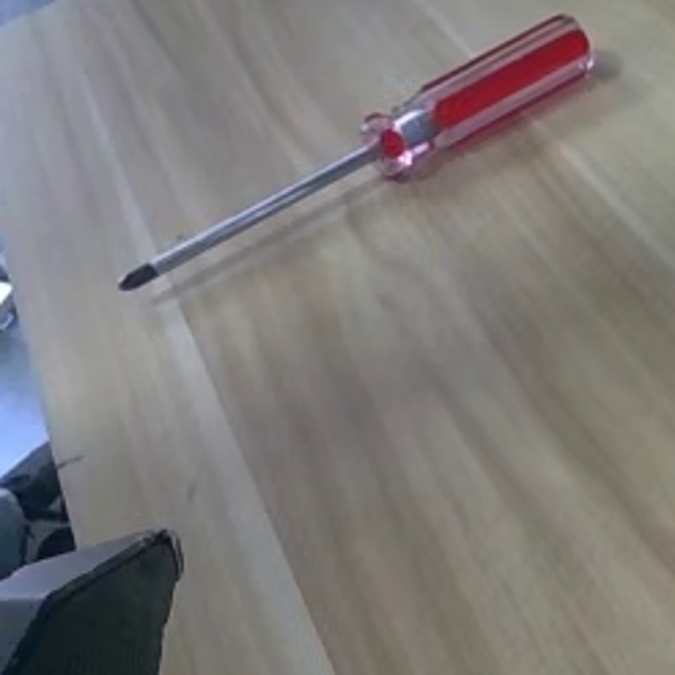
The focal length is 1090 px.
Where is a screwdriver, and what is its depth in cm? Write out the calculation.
Pixel: (544, 58)
Opposite edges: (124, 290), (586, 36)
Apparent size = sqrt((586 - 124)**2 + (290 - 36)**2) = 527 px
Real size ~ 18.2 cm
Depth = focal length * real size / apparent size = 1090 * 18.2 / 527 = 37.6 cm
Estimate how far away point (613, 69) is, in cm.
38.6
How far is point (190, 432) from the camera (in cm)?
32.9
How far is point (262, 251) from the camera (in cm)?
37.4
